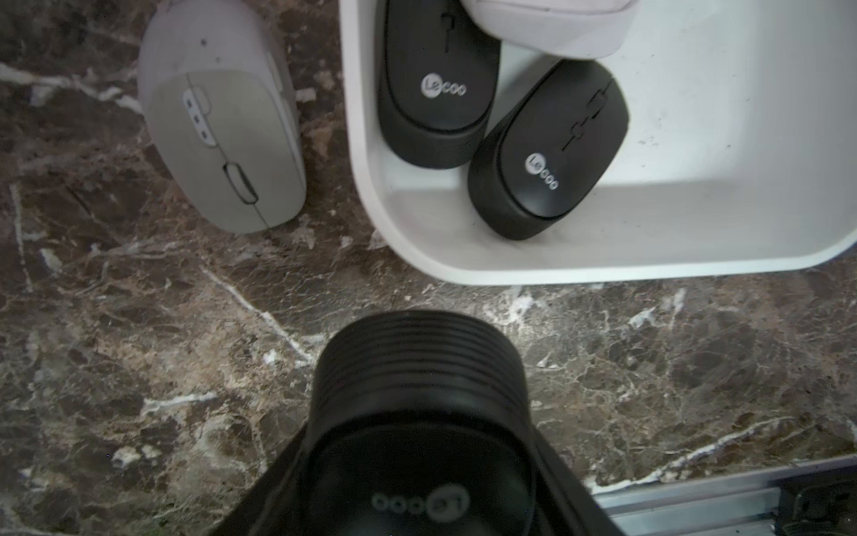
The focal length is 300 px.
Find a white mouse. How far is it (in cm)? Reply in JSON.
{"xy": [569, 28], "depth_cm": 13.5}
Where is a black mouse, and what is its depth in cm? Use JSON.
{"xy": [546, 153], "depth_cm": 15.0}
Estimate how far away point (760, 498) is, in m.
0.250
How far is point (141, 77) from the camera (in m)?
0.130
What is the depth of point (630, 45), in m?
0.173
